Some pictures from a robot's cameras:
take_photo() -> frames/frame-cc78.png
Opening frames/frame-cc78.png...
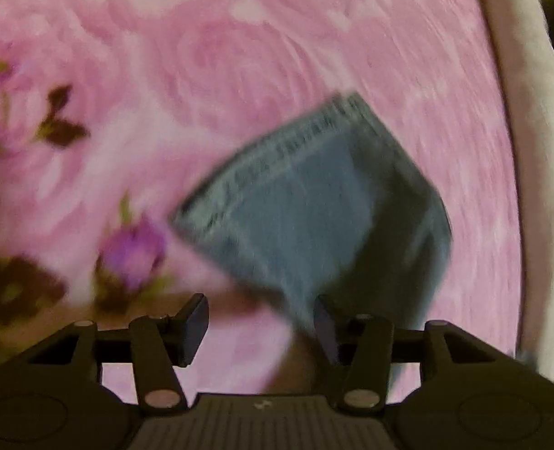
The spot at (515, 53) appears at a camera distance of 445 mm.
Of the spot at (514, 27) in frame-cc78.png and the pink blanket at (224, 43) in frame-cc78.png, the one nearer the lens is the pink blanket at (224, 43) in frame-cc78.png.
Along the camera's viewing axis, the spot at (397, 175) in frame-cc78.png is 251 mm out.
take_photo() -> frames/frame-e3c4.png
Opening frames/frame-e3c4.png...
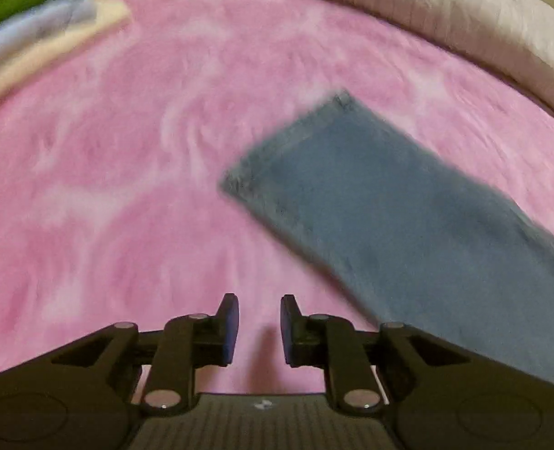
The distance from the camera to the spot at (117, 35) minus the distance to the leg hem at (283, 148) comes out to 84 mm.
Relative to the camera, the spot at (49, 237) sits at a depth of 175 mm.
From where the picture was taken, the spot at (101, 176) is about 206 mm away.
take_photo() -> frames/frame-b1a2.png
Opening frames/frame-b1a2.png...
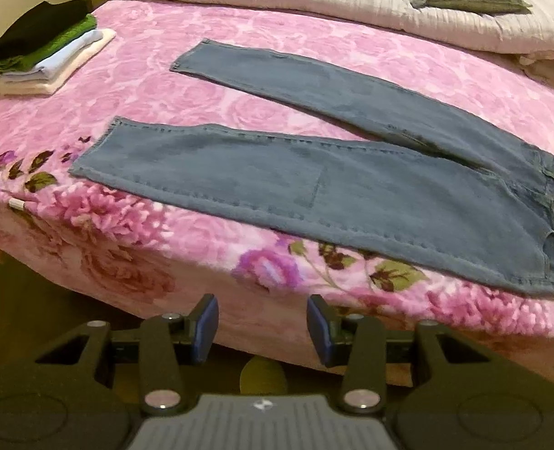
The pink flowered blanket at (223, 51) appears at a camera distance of 760 mm.
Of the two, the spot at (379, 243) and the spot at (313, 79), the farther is the spot at (313, 79).
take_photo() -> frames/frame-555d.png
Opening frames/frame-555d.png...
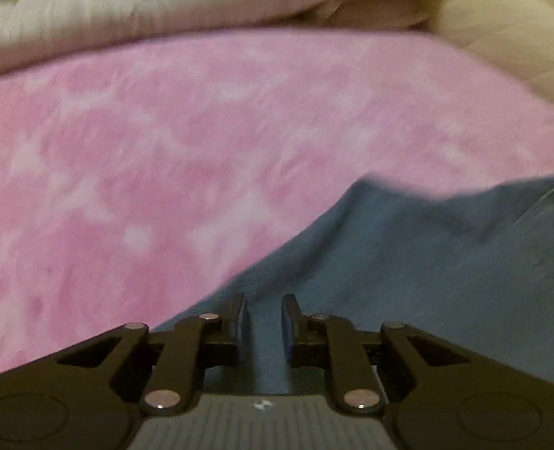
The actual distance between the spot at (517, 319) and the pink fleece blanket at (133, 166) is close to 312 mm.
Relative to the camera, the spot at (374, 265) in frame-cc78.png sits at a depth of 230 mm.
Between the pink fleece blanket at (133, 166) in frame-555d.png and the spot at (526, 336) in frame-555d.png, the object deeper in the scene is the pink fleece blanket at (133, 166) in frame-555d.png.
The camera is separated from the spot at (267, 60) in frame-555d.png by 499 mm.
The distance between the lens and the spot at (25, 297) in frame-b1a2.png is 969 mm.
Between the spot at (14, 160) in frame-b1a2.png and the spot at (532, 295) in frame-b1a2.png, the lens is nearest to the spot at (532, 295) in frame-b1a2.png.
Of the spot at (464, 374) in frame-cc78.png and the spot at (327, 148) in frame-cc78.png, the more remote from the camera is the spot at (327, 148) in frame-cc78.png.
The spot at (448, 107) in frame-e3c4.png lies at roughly 297 mm from the camera.
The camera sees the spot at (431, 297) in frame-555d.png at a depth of 172 mm.
